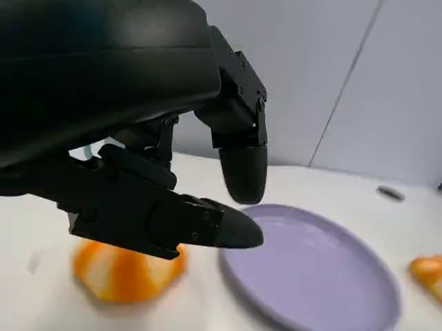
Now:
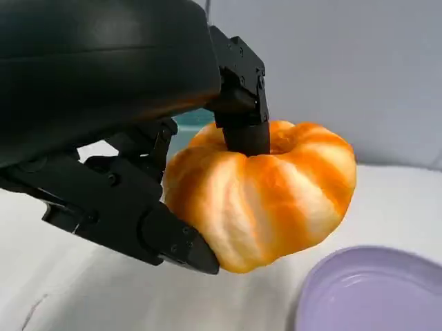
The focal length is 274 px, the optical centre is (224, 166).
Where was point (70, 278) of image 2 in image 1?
[56, 236]
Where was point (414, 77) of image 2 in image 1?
[291, 95]
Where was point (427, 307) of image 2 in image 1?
[305, 231]
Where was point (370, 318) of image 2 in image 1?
[272, 239]
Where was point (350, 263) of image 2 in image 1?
[258, 211]
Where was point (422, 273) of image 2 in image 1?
[302, 213]
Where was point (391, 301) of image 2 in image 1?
[284, 230]
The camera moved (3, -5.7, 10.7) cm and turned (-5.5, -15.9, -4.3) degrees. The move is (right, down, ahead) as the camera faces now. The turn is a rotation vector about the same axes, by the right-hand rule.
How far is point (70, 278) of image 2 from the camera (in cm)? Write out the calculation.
In image 1: (56, 236)
Lens distortion: small
Corrected for the turn = (56, 236) rotated by (5.5, 15.9, 4.3) degrees = (146, 194)
Parallax in y = 194 - 278 = -84 px
Pixels from centre = 194 - 166 = 28 px
Depth = (focal length · move down - pixels from centre · move ahead) / parallax = (274 · (-5.7) - 28 · 10.7) / (-84) = (-1561.8 - 299.6) / (-84) = -1861.4 / (-84) = 22.2 cm
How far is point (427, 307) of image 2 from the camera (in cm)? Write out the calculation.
In image 1: (305, 231)
Lens distortion: small
Corrected for the turn = (305, 231) rotated by (5.5, 15.9, 4.3) degrees = (390, 220)
Parallax in y = 220 - 307 = -87 px
Pixels from centre = 220 - 166 = 54 px
Depth = (focal length · move down - pixels from centre · move ahead) / parallax = (274 · (-5.7) - 54 · 10.7) / (-87) = (-1561.8 - 577.8) / (-87) = -2139.6 / (-87) = 24.6 cm
